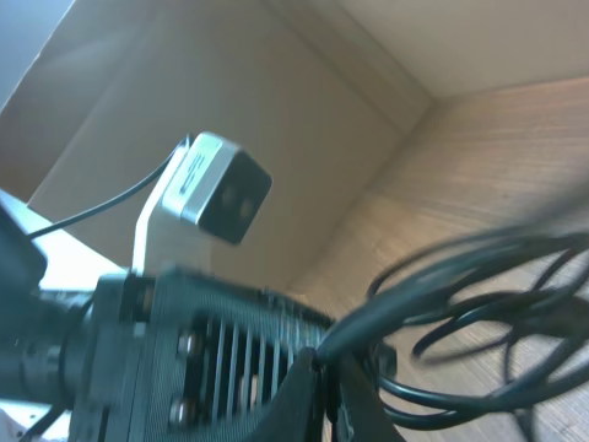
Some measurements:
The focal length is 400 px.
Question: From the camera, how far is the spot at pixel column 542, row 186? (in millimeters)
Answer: 459 mm

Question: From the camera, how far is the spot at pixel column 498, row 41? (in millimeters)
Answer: 602 mm

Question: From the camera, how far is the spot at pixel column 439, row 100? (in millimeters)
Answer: 916 mm

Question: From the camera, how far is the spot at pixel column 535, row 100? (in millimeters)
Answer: 580 mm

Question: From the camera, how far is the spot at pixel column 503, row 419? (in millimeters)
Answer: 332 mm

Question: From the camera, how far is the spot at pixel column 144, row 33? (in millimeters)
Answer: 869 mm

